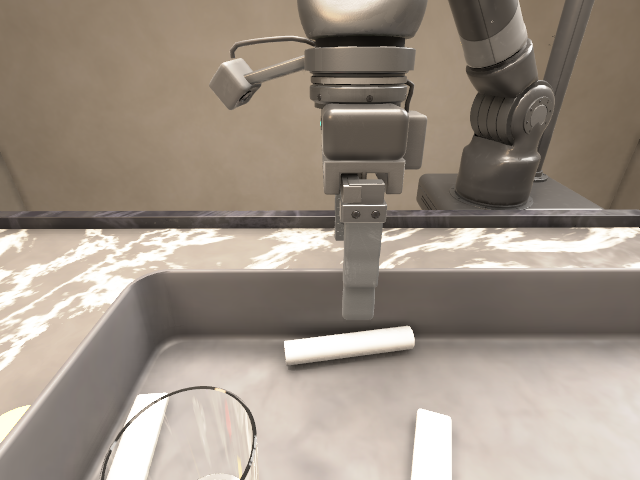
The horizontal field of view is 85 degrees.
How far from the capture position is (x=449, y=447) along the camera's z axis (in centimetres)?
25.2

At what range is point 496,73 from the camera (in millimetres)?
604

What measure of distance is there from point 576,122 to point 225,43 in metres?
1.96

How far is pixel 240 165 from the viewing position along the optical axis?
6.858 feet

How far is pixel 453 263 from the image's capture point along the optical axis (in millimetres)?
493

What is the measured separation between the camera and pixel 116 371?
0.907 ft

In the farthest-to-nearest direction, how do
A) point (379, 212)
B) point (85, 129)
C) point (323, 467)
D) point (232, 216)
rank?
point (85, 129)
point (232, 216)
point (323, 467)
point (379, 212)

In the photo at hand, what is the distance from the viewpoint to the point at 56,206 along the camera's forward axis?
87.40 inches

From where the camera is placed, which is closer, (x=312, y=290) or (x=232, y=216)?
(x=312, y=290)

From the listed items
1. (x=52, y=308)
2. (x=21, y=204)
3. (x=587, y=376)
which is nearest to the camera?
(x=587, y=376)

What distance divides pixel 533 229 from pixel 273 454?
0.54 meters

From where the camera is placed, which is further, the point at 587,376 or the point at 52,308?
the point at 52,308

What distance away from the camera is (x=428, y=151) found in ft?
6.72

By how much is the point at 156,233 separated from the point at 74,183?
6.646ft

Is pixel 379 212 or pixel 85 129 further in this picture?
pixel 85 129

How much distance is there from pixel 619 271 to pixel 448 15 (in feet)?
6.03

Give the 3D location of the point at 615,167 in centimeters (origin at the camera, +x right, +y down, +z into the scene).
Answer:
(176.4, -43.3, 209.6)

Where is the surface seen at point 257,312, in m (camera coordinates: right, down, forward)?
(-0.061, 0.070, 0.341)

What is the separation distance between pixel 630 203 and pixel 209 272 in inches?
103.29

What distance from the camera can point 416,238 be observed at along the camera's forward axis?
1.824ft

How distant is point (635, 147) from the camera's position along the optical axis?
6.687 ft

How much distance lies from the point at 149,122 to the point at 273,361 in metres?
2.03

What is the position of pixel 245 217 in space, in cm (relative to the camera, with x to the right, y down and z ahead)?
(-12.2, -3.7, 57.6)
